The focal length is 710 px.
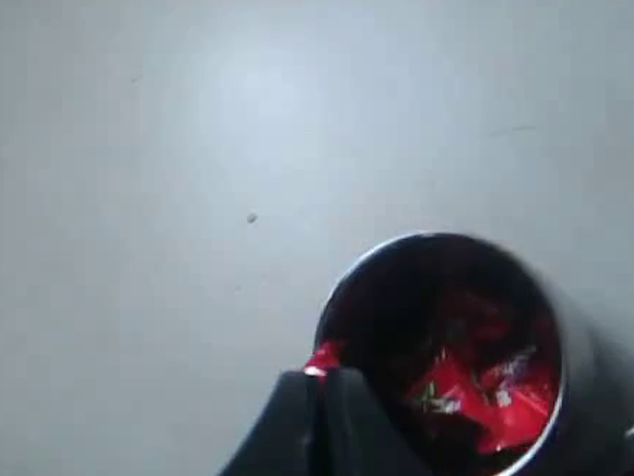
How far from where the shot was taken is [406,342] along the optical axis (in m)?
0.222

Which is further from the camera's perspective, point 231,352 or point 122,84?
point 122,84

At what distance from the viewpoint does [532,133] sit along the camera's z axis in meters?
0.265

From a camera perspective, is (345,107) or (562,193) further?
(345,107)

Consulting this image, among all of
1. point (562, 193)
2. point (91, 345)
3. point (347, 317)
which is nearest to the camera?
point (347, 317)

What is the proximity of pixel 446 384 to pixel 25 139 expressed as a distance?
10.77 inches

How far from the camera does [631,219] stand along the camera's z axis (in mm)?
243

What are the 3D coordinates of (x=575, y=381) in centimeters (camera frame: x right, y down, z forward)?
(6.5, 3.6, 18.0)

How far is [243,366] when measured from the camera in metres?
0.291

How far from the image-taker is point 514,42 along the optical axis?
0.908 feet

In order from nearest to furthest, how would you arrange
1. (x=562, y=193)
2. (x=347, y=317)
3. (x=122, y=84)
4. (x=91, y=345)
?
(x=347, y=317), (x=562, y=193), (x=91, y=345), (x=122, y=84)

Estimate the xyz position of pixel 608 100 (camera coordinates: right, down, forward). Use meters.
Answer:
(0.105, -0.049, 0.256)

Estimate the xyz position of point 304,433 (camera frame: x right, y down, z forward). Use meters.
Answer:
(-0.002, 0.025, 0.093)

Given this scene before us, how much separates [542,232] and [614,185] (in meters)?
0.029

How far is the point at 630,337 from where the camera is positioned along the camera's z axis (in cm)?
23.4

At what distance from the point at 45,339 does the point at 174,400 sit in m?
0.079

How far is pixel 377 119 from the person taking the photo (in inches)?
11.55

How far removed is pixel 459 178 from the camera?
0.892 feet

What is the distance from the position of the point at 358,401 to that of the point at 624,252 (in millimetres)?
171

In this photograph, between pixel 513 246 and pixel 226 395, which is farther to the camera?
pixel 226 395

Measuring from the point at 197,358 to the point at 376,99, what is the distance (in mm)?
132

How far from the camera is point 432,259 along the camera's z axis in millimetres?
205
